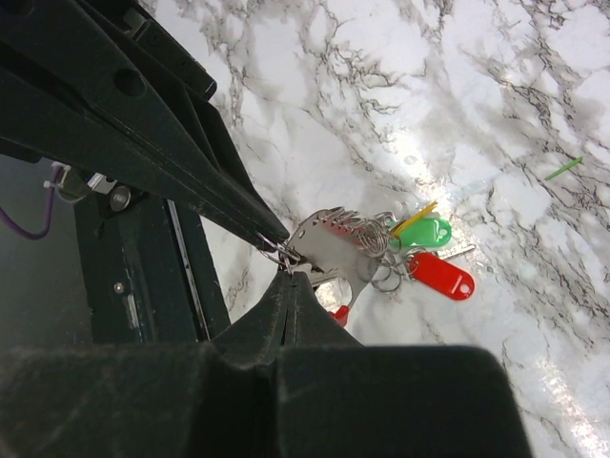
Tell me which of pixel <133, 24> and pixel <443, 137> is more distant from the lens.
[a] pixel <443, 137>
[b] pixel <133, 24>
a
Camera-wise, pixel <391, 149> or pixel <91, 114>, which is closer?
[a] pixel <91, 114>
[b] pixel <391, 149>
a
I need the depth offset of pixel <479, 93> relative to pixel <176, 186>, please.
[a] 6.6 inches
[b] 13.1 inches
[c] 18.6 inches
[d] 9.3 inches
a
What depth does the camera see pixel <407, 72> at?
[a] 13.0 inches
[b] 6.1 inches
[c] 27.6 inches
a
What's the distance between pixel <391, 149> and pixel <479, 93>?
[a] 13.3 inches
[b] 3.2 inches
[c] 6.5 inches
b
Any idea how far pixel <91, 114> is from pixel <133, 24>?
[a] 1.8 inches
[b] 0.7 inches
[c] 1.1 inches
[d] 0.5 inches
a
